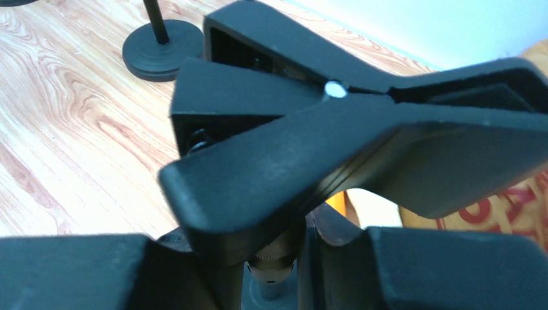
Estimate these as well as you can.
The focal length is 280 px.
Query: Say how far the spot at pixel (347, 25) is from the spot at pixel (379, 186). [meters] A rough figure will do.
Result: 0.42
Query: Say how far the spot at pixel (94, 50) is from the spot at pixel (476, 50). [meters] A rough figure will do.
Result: 0.52
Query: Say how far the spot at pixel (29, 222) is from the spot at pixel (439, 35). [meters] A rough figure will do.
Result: 0.53
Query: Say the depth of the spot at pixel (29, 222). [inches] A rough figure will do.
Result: 10
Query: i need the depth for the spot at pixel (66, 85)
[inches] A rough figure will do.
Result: 14
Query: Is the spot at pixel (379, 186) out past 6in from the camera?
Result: No.
